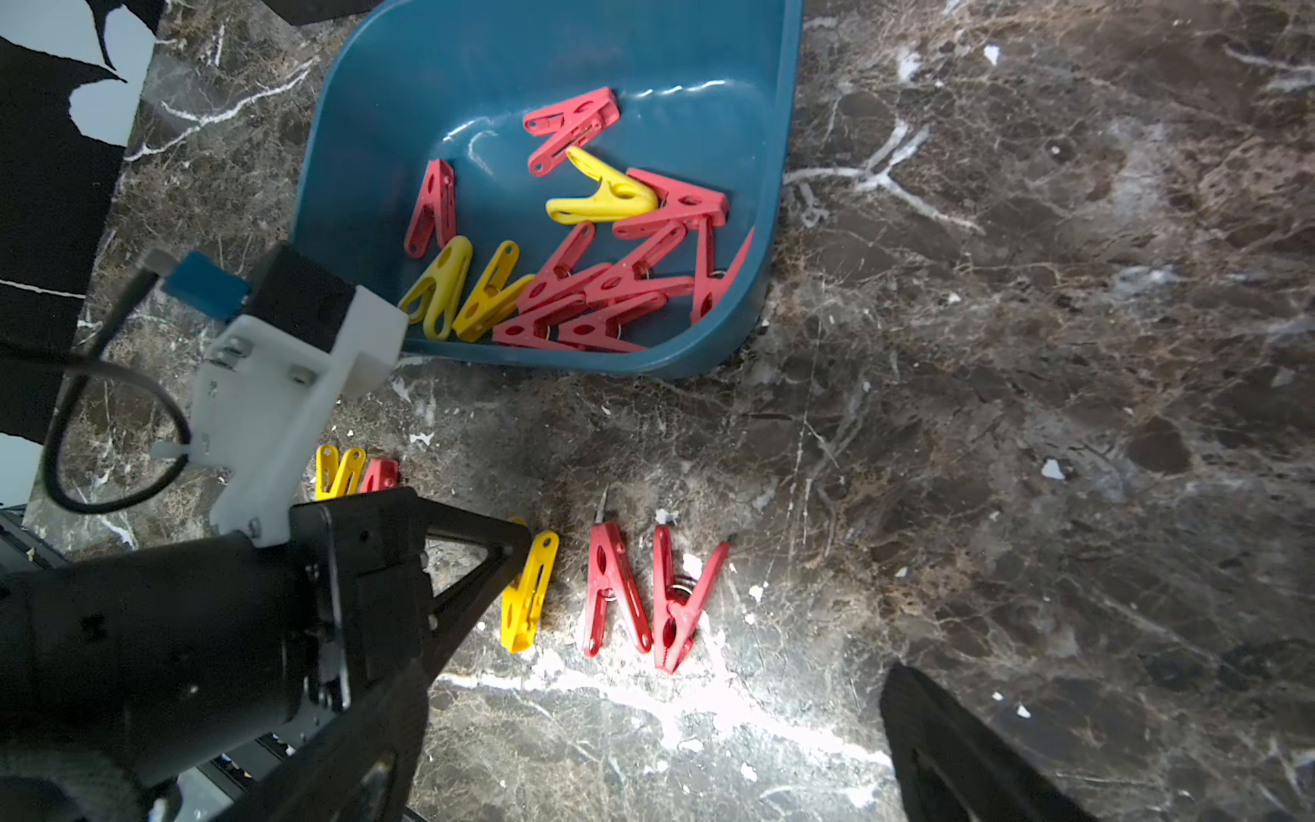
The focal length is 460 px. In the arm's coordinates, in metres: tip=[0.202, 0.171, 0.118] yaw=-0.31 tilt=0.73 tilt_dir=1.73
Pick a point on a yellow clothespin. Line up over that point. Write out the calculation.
Yellow clothespin: at (623, 198)
Going straight down, the gripper lands at: (750, 595)
Offset right in the image ≈ -0.056 m
Offset up in the image ≈ 0.177 m
Image right, in the arm's axes = (cos(yaw), sin(yaw)) = (cos(-0.31), sin(-0.31)) = (0.952, -0.305)
Image up, in the arm's axes = (-sin(yaw), cos(yaw)) = (0.305, 0.952)
Move = offset right · image right + offset up · image up = -0.056 · (0.952, -0.305) + 0.177 · (0.305, 0.952) = (0.001, 0.186) m
Goal = tip + move = (0.202, 0.171) + (0.001, 0.186) = (0.203, 0.357) m
Distance to move = √(0.001² + 0.186²) = 0.186 m
Already lined up (within 0.02 m)? 0.186 ≥ 0.02, so no
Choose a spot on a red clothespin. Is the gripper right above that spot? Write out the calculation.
Red clothespin: at (678, 609)
Going straight down, the gripper lands at: (750, 595)
Offset right in the image ≈ -0.028 m
Offset up in the image ≈ -0.006 m
Image right, in the arm's axes = (cos(yaw), sin(yaw)) = (cos(-0.31), sin(-0.31)) = (0.952, -0.305)
Image up, in the arm's axes = (-sin(yaw), cos(yaw)) = (0.305, 0.952)
Move = offset right · image right + offset up · image up = -0.028 · (0.952, -0.305) + (-0.006) · (0.305, 0.952) = (-0.028, 0.003) m
Goal = tip + move = (0.202, 0.171) + (-0.028, 0.003) = (0.174, 0.174) m
Distance to move = √((-0.028)² + 0.003²) = 0.028 m
Lined up (within 0.02 m)? 0.028 ≥ 0.02, so no
